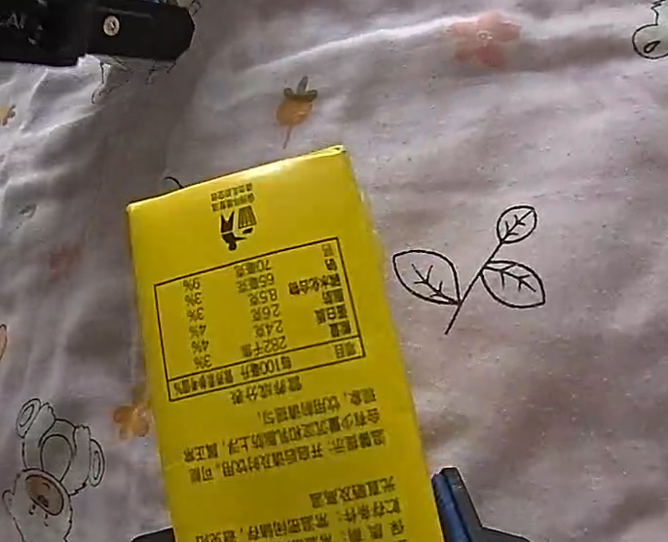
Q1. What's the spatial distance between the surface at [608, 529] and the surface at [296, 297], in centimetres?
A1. 8.9

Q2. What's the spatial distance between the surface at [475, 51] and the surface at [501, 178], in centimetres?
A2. 4.0

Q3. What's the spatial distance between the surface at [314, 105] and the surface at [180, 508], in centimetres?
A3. 12.6

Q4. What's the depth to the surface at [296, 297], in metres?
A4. 0.087

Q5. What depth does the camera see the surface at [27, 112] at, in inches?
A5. 9.4

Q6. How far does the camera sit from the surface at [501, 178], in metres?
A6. 0.143

